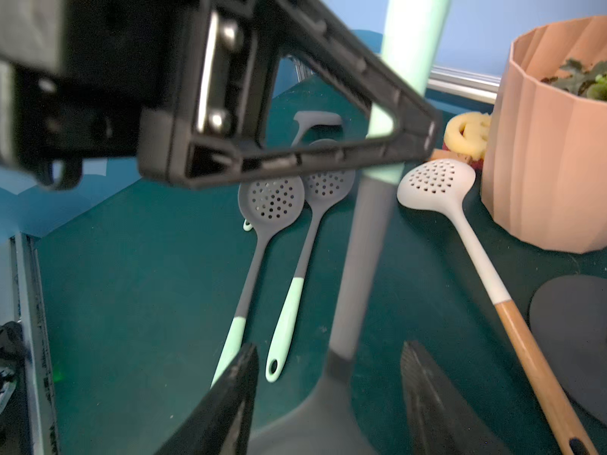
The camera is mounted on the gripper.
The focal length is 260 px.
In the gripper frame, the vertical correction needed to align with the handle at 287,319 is 147 mm down.
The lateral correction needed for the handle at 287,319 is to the left.
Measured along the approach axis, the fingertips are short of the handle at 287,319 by 150 mm.
